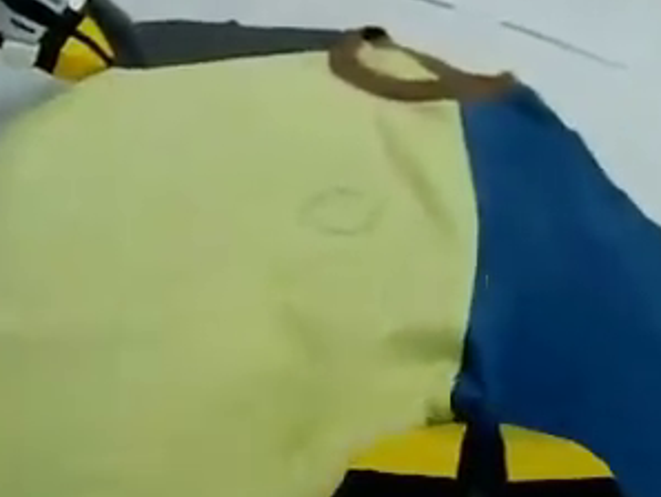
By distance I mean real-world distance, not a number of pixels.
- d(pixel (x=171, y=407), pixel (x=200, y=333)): 3 centimeters
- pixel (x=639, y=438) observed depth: 11 centimeters
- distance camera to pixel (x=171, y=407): 14 centimeters
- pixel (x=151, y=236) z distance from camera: 19 centimeters
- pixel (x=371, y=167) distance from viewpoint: 21 centimeters
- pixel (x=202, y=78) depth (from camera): 30 centimeters
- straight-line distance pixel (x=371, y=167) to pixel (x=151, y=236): 10 centimeters
